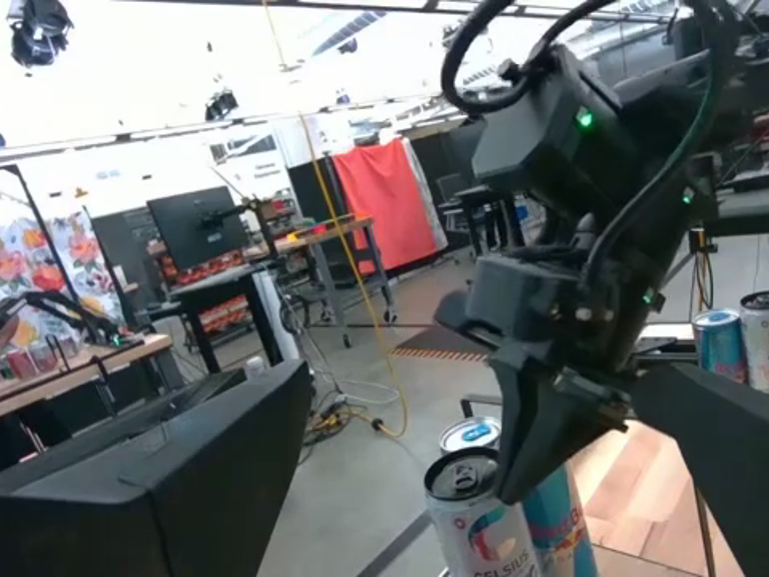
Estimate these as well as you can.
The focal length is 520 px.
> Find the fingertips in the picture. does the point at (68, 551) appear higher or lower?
lower
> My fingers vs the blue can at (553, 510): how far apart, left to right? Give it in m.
right 0.067
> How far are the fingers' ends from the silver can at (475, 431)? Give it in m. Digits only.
0.316
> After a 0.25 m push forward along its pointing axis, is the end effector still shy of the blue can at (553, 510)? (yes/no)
no
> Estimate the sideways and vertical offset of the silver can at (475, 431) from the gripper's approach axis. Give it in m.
right 0.015 and down 0.189
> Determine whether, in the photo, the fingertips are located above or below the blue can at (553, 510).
above
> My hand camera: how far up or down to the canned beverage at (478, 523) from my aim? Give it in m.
down 0.178
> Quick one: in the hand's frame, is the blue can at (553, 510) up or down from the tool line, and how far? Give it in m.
down 0.209
